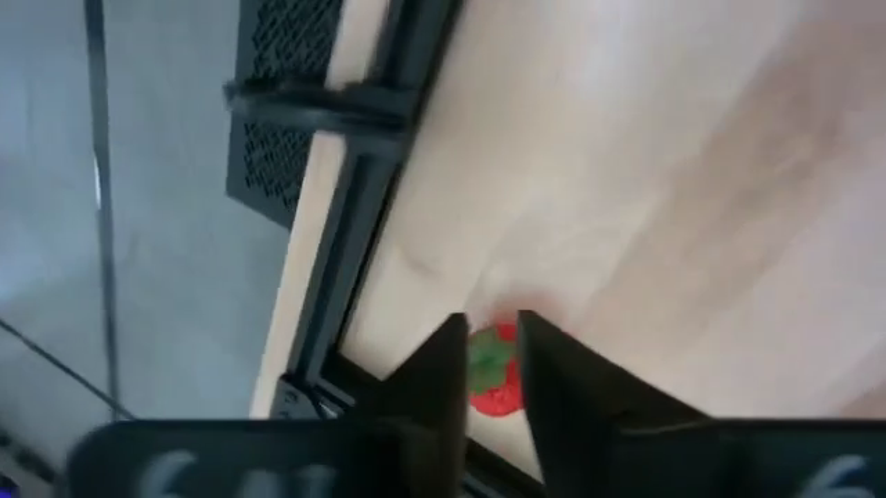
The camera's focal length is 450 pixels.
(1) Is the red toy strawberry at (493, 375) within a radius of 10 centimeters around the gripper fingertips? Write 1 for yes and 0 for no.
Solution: 1
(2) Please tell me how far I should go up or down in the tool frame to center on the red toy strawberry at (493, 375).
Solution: down 5.3 centimeters
